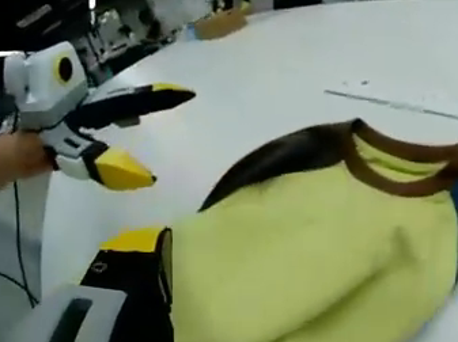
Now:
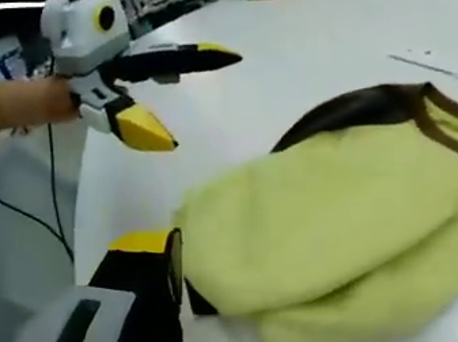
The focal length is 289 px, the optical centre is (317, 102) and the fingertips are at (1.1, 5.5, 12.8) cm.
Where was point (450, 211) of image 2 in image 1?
[384, 256]
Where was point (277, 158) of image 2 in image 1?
[202, 217]
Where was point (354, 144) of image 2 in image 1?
[280, 195]
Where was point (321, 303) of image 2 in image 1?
out of view
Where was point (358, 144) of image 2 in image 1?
[284, 194]
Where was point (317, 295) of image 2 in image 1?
out of view
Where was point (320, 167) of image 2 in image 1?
[245, 222]
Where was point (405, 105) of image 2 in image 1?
[335, 145]
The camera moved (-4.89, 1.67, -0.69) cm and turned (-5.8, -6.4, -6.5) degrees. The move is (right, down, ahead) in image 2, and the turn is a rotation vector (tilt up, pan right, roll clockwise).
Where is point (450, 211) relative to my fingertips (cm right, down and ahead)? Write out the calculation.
Same point in image 1: (384, 256)
Lens distortion: too large to triangulate
Estimated depth ≈ 17.9 cm
Right of the camera ≈ 9.4 cm
Down from the camera ≈ 7.7 cm
Offset = (right, down, depth) − fingertips = (9.4, 7.7, 17.9) − (1.1, 5.5, 12.8) = (8.3, 2.2, 5.1) cm
Between the fingers? no
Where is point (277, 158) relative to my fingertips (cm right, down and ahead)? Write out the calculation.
Same point in image 1: (202, 217)
Lens distortion: too large to triangulate
Estimated depth ≈ 24.9 cm
Right of the camera = (x − centre x) × depth / focal length = (277 − 317) × 24.9 / 289 = -3.4 cm
Down from the camera = (y − centre y) × depth / focal length = (158 − 102) × 24.9 / 289 = 4.8 cm
Offset = (right, down, depth) − fingertips = (-3.4, 4.8, 24.9) − (1.1, 5.5, 12.8) = (-4.5, -0.7, 12.1) cm
Between the fingers? no
